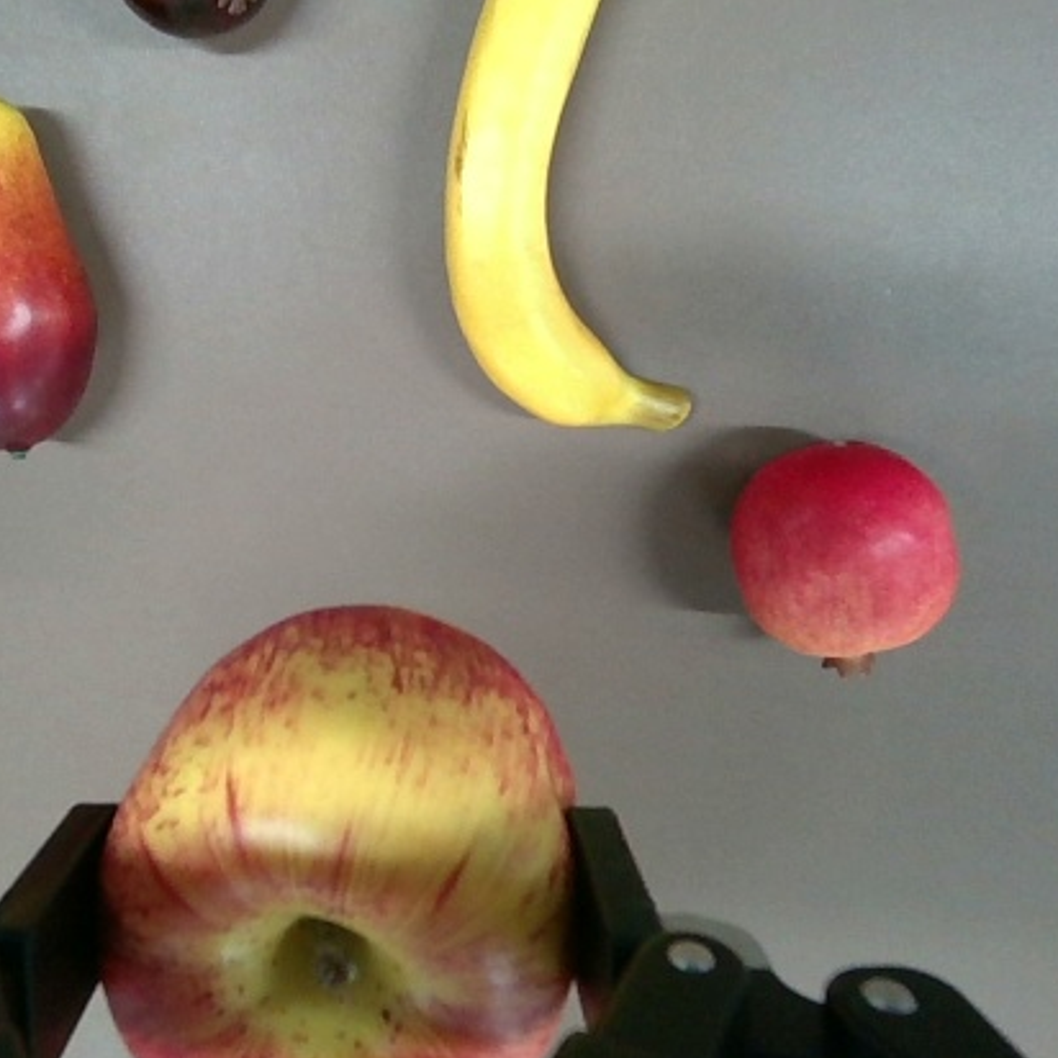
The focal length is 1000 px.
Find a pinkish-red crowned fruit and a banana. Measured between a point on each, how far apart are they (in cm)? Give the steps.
Pinkish-red crowned fruit: pixel (843, 530), depth ≈ 32.9 cm
Banana: pixel (530, 337), depth ≈ 34.7 cm
Offset in the image plane ≈ 12.2 cm
Depth offset = 34.7 − 32.9 = 1.8 cm
Distance = √(offset in the image plane² + depth offset²) = √(12.2² + 1.8²) = 12.3 cm
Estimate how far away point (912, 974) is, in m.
0.104
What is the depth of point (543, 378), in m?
0.353
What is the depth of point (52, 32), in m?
0.357
